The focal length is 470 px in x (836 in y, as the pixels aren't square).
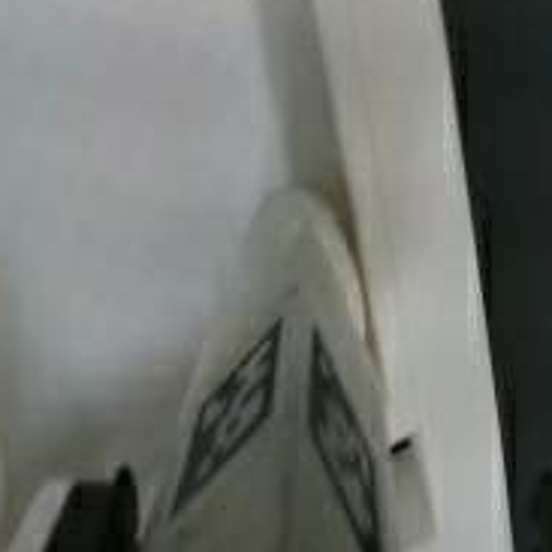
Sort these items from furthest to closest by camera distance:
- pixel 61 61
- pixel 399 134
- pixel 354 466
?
pixel 61 61
pixel 399 134
pixel 354 466

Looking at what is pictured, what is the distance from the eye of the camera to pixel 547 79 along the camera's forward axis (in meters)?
0.14

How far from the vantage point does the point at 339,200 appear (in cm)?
14.2

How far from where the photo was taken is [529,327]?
15.0 centimetres

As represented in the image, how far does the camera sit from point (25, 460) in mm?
156

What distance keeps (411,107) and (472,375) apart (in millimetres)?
43

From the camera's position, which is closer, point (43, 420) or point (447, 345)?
point (447, 345)

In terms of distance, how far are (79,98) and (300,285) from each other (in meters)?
0.08

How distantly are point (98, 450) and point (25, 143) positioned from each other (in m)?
0.06

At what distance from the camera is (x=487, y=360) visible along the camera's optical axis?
122 mm

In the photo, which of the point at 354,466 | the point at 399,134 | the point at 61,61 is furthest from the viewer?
the point at 61,61

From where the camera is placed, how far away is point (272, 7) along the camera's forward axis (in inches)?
5.29

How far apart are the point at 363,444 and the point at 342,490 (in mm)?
18

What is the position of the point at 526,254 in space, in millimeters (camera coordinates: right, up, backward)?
(79, 4, -147)

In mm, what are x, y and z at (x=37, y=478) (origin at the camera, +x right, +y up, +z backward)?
(-75, -36, -157)

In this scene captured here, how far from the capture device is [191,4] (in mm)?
135

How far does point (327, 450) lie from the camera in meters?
0.07

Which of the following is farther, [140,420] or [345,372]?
[140,420]

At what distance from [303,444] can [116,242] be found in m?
0.10

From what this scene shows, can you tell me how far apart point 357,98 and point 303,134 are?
3.0cm

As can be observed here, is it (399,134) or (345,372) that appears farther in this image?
(399,134)

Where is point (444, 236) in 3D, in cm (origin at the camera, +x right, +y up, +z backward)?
(4.2, 0.6, -11.7)

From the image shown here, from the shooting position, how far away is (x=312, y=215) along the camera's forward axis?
0.450ft
